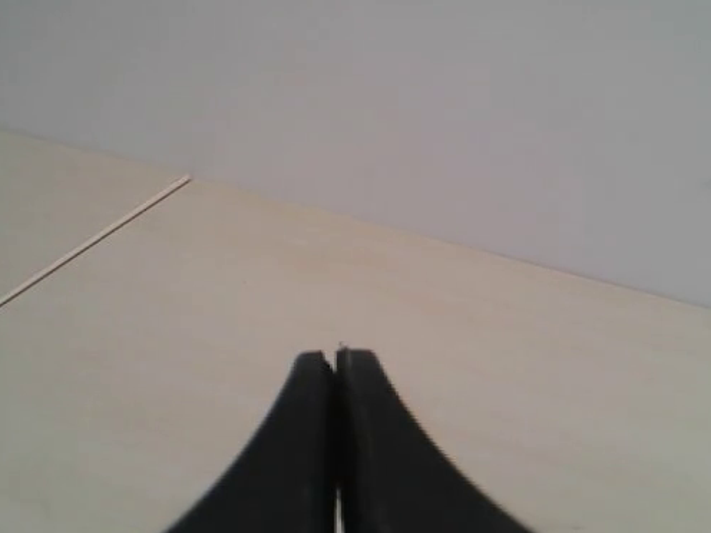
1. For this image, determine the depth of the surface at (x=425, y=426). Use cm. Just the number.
45.1
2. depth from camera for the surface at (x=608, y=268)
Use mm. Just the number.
660
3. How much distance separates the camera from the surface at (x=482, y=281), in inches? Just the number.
25.0
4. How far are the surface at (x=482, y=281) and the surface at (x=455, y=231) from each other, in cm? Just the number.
6.8
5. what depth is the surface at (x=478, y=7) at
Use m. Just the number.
0.560
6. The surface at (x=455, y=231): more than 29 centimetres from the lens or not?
Yes
